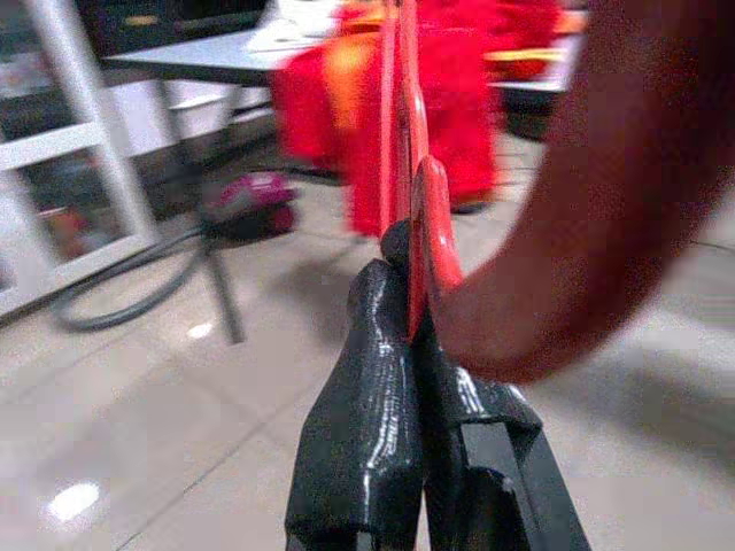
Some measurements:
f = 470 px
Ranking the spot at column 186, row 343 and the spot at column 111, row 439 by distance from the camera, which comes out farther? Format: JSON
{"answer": "spot at column 186, row 343"}

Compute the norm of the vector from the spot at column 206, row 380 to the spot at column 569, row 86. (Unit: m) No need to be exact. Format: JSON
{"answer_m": 1.07}

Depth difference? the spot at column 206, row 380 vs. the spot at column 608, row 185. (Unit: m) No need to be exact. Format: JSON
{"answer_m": 0.97}

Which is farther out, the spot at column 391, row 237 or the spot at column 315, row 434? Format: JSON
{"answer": "spot at column 391, row 237"}

